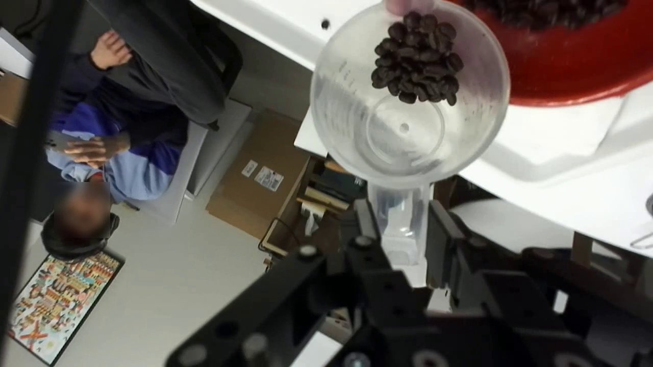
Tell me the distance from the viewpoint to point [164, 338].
193.2 cm
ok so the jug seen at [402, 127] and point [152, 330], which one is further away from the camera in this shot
point [152, 330]
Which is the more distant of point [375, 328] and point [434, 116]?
point [434, 116]
